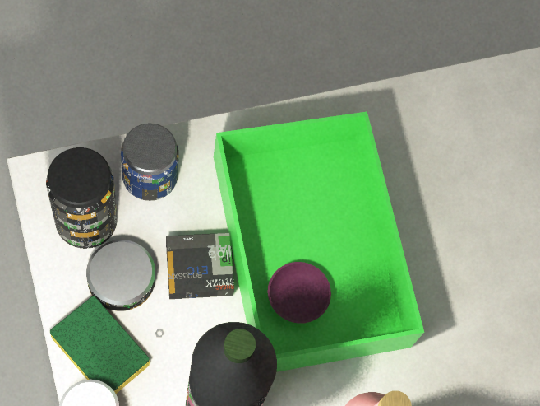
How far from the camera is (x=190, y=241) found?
1.37 meters

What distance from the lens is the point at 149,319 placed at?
1354 millimetres

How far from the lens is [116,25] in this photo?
2376 millimetres

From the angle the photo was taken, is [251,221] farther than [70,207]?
Yes

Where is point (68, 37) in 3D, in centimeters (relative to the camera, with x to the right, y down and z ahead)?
(-43.8, -35.9, 235.3)

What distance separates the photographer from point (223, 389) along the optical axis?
107.7cm

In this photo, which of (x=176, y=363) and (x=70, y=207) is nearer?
(x=70, y=207)

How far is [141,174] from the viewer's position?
1.34 m

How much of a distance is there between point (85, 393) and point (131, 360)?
0.12 m

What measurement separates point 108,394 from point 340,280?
1.166 ft

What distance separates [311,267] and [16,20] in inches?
48.96

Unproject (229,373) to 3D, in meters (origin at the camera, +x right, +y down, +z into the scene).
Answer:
(-0.039, 0.167, 1.061)

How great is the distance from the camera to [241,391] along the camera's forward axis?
1.08 m

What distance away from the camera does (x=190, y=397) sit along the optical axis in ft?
3.91

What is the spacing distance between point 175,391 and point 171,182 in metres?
0.26

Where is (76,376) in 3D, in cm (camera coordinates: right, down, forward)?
(-23.5, 21.1, 131.9)

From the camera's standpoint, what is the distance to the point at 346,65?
2397 mm

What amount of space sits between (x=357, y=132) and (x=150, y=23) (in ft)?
3.45

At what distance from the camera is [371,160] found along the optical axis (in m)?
1.41

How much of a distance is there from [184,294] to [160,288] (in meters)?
0.04

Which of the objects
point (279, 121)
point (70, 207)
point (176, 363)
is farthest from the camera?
point (279, 121)

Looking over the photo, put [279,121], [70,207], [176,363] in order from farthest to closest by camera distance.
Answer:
[279,121] → [176,363] → [70,207]
